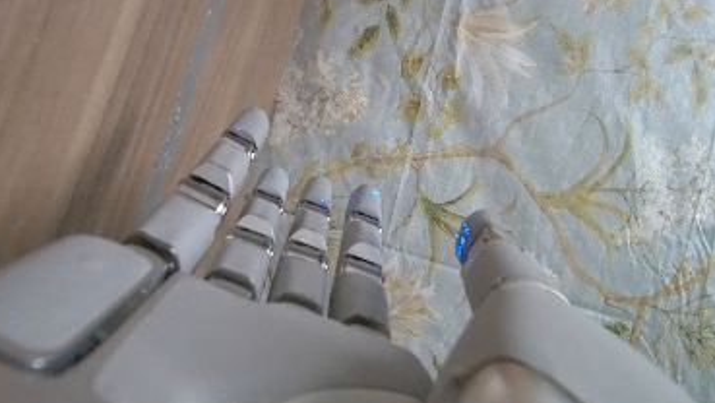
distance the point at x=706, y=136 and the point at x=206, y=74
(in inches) 21.4in
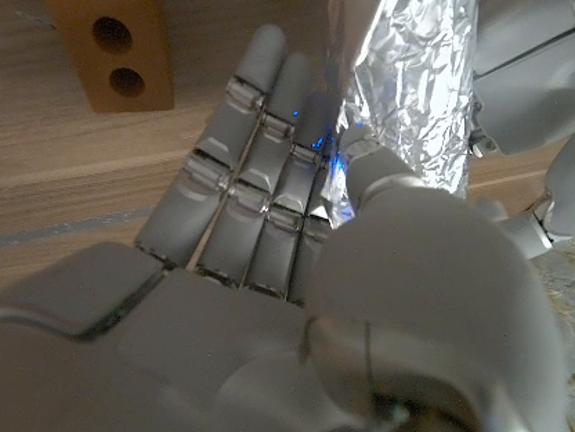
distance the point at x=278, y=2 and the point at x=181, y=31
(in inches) 2.8in
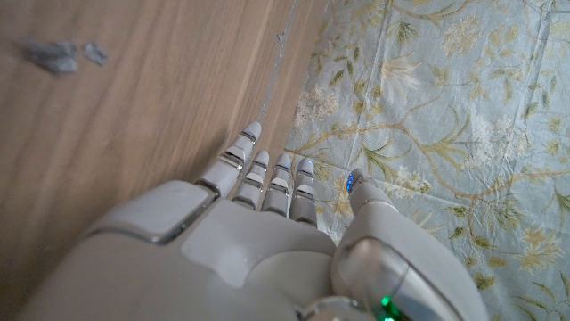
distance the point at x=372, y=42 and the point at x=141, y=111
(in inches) 22.3in
